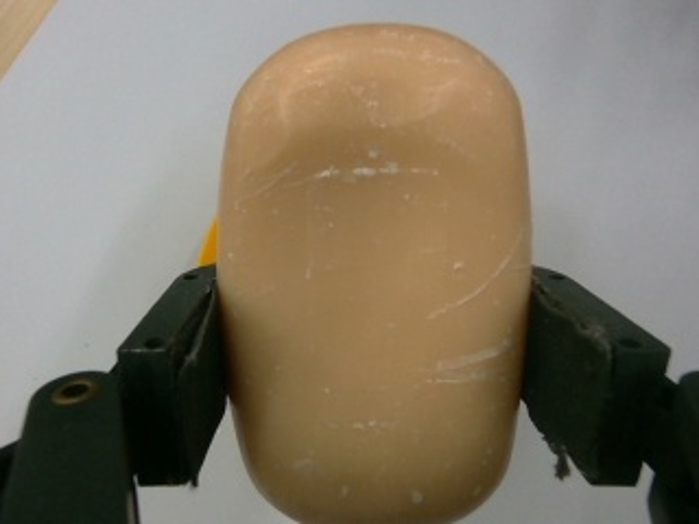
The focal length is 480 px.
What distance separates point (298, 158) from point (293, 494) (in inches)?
2.28

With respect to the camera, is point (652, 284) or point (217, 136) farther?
point (217, 136)

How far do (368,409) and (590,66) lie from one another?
25.9cm

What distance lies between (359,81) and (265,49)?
25.1 centimetres

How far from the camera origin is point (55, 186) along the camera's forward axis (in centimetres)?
28.0

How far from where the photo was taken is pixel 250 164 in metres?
0.08

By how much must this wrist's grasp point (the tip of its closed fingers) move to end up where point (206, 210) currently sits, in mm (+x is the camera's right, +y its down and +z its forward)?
(-85, -36, 147)

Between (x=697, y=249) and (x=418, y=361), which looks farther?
(x=697, y=249)

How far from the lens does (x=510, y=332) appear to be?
0.283 ft

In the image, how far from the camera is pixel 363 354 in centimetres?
7.9

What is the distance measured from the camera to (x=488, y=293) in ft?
0.27

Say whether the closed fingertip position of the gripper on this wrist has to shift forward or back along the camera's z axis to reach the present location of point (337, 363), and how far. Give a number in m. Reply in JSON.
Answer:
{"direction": "back", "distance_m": 0.034}

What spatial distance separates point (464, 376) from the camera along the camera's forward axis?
0.08 metres

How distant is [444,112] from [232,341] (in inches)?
2.13

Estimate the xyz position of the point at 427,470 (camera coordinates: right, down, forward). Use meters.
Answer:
(0.013, 0.035, 0.081)

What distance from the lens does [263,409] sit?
0.08 meters

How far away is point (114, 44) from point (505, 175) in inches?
12.95

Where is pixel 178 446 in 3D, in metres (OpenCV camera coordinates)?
(-0.026, 0.028, 0.069)

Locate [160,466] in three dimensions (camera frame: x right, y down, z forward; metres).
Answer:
(-0.029, 0.031, 0.070)

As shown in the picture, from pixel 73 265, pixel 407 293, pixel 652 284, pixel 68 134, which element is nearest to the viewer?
pixel 407 293

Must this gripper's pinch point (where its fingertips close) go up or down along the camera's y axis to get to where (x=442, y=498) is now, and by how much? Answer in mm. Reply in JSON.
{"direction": "down", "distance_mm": 33}

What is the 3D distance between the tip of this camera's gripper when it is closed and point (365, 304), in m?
0.04

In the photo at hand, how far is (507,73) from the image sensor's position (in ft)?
0.88

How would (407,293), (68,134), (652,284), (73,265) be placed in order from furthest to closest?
1. (68,134)
2. (73,265)
3. (652,284)
4. (407,293)

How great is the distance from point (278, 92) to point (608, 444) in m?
0.07

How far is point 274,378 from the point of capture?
8.2cm

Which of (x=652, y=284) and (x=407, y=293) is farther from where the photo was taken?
(x=652, y=284)
